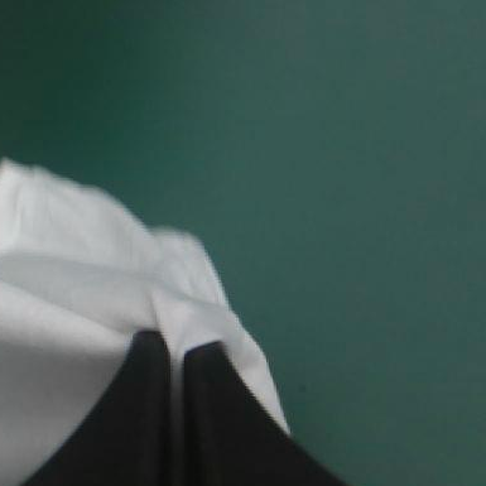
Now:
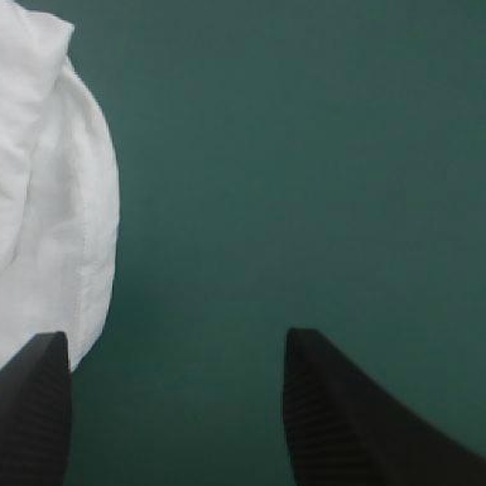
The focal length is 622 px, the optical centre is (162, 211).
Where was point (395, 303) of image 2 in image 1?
out of view
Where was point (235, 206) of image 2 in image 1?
out of view
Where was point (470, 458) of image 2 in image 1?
on the gripper
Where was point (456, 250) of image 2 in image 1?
out of view
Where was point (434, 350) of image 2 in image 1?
out of view
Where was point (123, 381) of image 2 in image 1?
out of view
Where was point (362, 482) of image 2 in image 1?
on the gripper
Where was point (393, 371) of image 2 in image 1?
out of view
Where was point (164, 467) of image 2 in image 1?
out of view
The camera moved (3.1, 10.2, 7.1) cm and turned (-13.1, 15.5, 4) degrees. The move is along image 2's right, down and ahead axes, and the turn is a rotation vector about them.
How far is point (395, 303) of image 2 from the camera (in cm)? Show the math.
In image 1: out of view, so can't triangulate
Estimated depth ≈ 30.7 cm
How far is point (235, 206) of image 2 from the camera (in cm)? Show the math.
In image 1: out of view, so can't triangulate
Estimated depth ≈ 29.8 cm
